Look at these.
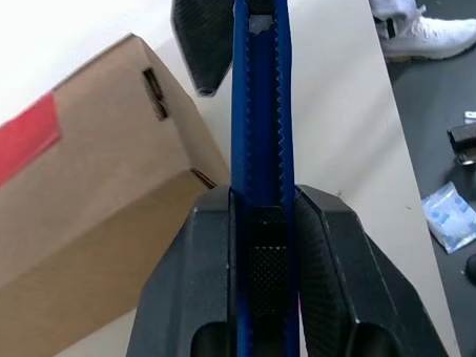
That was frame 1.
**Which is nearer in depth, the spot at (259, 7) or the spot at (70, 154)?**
the spot at (259, 7)

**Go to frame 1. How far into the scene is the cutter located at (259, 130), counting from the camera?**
roughly 0.099 metres

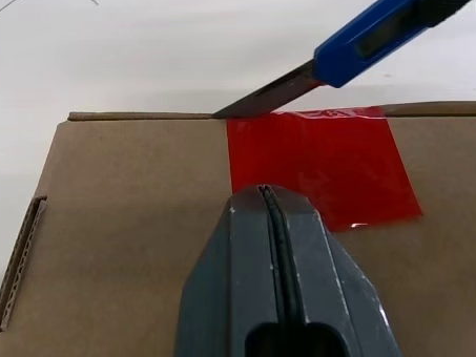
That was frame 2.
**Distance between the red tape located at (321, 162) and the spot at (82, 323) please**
roughly 0.073 metres

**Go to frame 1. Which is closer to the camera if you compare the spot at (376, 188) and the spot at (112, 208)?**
the spot at (112, 208)

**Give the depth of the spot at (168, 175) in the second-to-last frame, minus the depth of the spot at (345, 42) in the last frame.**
0.039 metres

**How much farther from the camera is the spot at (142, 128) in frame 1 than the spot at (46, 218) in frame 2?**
0.063 metres

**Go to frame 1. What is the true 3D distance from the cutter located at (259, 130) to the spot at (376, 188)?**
roughly 0.101 metres

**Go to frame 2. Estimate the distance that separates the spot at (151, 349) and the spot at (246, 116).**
roughly 0.072 metres

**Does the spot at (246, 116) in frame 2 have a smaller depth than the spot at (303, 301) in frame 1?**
no

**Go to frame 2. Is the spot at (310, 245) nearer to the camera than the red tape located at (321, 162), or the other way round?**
the spot at (310, 245)

